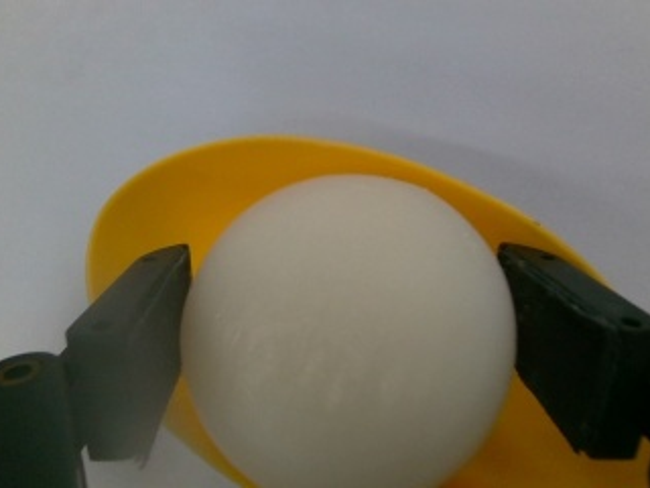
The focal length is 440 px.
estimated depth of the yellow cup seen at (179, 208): 11.7 cm
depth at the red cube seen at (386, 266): Red cube not found
